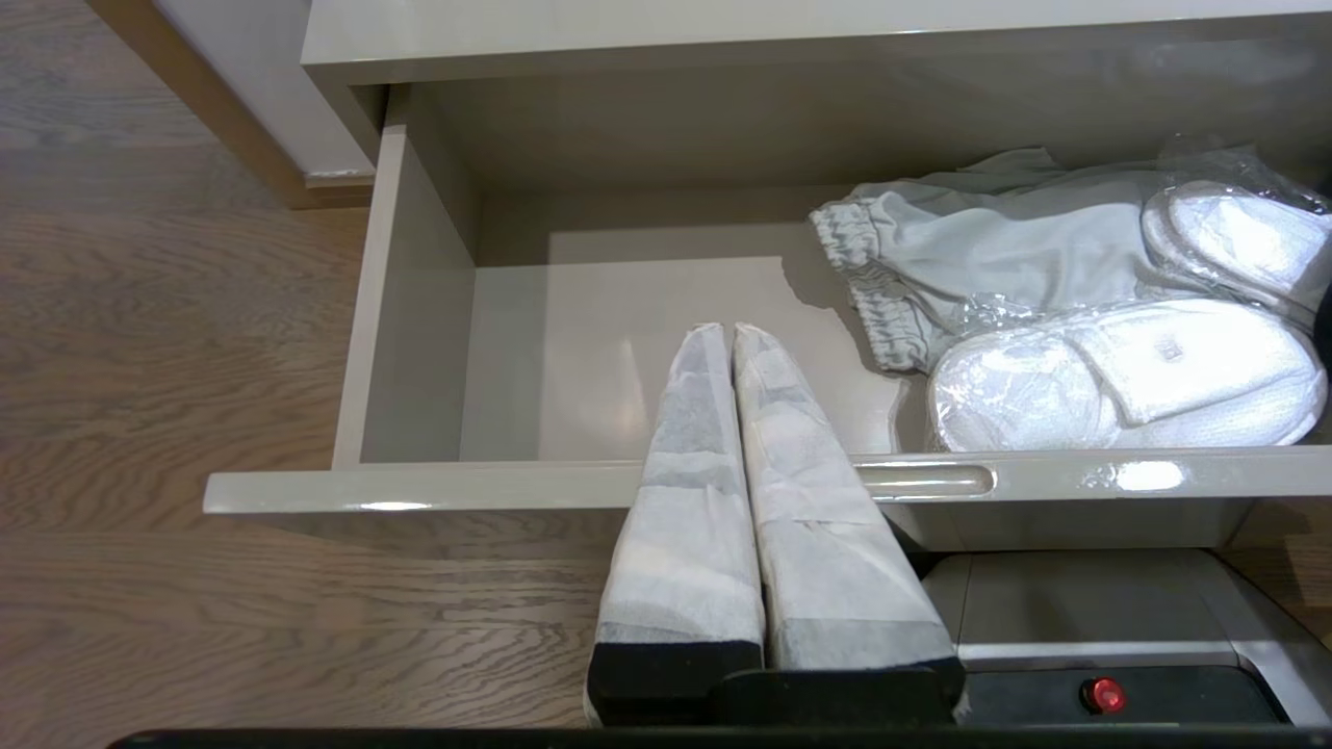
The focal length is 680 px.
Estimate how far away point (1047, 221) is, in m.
0.51
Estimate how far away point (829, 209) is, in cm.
50.7
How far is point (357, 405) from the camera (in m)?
0.38
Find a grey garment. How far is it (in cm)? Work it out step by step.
Position in the image: (1010, 227)
Edge pixels: (850, 291), (1143, 205)
Span in the image = sqrt((1143 - 850)^2 + (291 - 205)^2) = 305 px
Real span: about 22.8 cm
Depth = focal length * real span / span in the image = 680 * 22.8 / 305 = 50.8 cm
